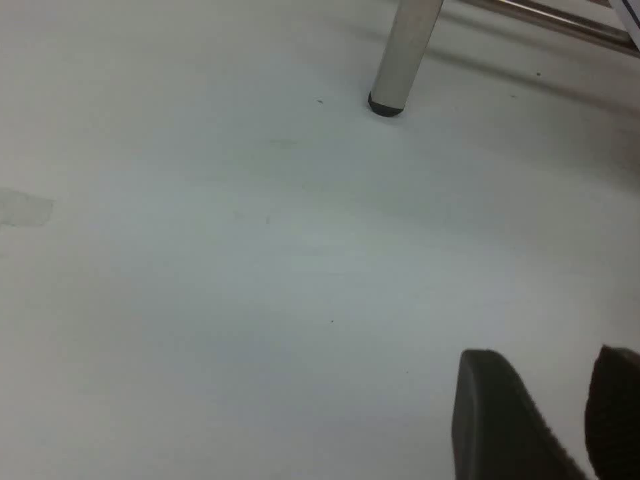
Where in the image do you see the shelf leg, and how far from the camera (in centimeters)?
(400,59), 32.4 centimeters

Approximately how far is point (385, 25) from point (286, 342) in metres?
0.273

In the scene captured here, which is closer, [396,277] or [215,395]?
[215,395]

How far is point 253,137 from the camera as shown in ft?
1.006

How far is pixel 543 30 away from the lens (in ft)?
1.541

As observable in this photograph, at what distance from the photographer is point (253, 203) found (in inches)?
10.80

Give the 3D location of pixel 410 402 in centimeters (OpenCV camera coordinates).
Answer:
(3.4, 6.0, 22.4)

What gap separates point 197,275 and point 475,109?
22.0 cm

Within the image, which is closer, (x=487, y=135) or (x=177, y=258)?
(x=177, y=258)

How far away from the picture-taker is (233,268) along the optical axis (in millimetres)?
247

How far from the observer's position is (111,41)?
33.1cm

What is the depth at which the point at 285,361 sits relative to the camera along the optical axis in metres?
0.223

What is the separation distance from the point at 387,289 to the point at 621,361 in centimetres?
15.2

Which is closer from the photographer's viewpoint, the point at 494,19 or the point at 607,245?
the point at 607,245

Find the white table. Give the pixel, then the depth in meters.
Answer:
(185, 266), 0.241 meters

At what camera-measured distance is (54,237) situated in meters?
0.236

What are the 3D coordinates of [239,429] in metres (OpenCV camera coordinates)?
(-0.027, 0.063, 0.201)

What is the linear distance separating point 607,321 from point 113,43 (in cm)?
28.9

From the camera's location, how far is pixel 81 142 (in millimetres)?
274
